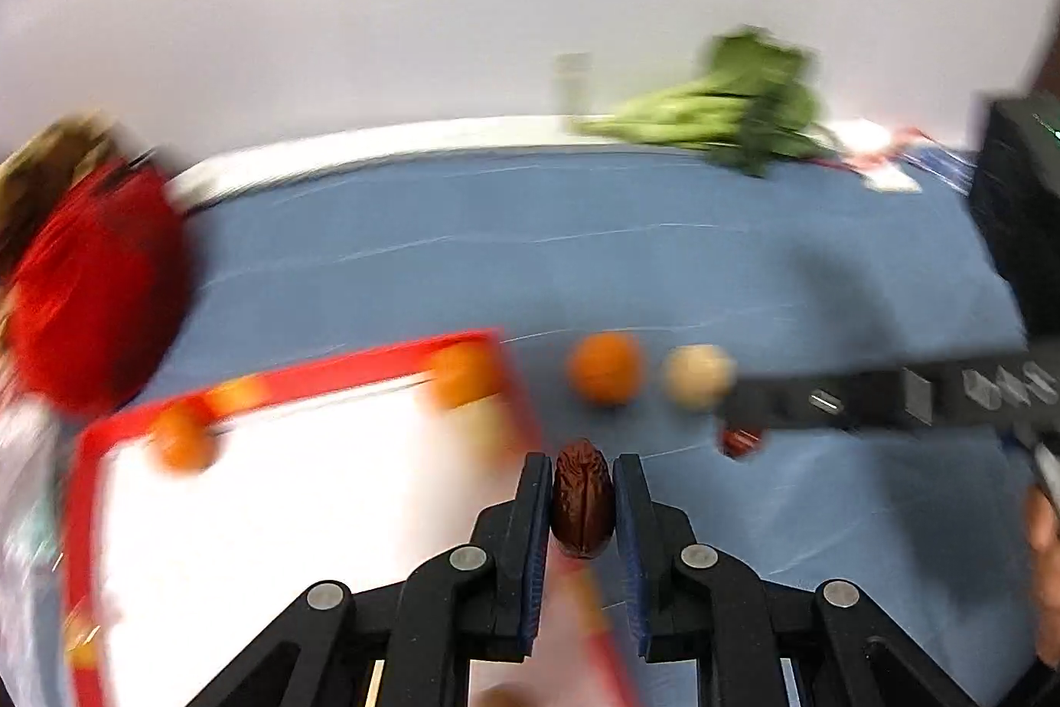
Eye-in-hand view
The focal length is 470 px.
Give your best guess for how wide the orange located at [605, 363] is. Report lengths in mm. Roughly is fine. ~35 mm.
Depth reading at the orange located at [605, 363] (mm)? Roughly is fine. ~211 mm.
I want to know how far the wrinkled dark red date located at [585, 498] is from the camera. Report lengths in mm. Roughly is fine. ~109 mm.
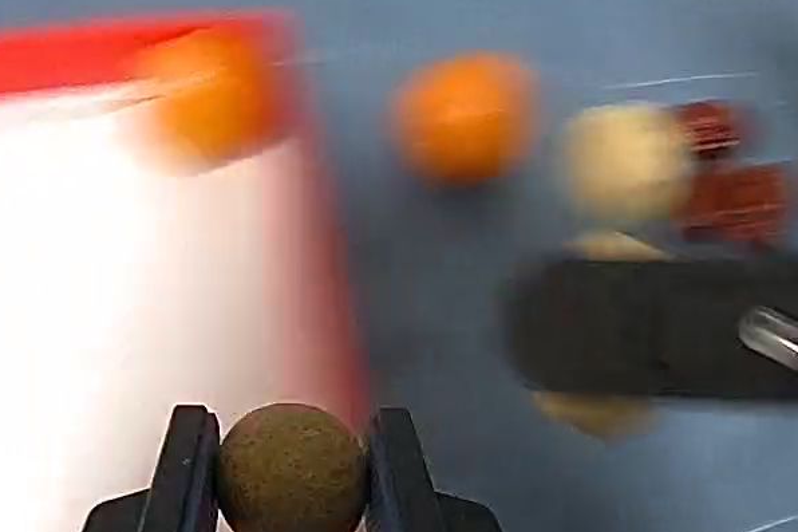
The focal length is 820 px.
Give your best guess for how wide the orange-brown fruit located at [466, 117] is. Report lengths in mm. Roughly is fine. ~37 mm.
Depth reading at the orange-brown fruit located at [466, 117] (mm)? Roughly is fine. ~203 mm.
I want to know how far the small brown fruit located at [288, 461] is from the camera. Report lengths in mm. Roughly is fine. ~109 mm.
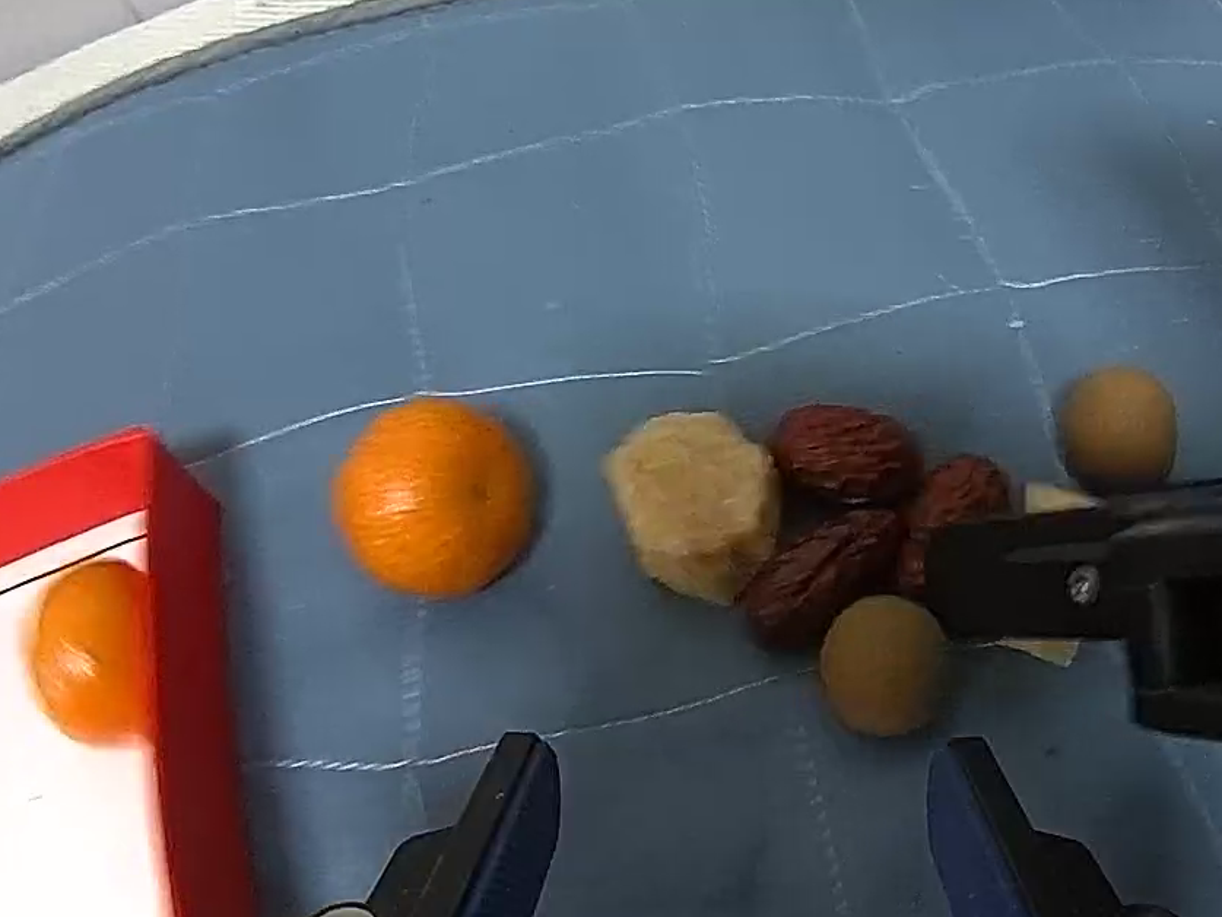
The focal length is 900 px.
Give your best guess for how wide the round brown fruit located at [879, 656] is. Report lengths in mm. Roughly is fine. ~20 mm.
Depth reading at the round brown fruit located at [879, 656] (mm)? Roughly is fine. ~140 mm.
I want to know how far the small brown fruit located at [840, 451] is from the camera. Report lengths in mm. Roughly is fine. ~158 mm.
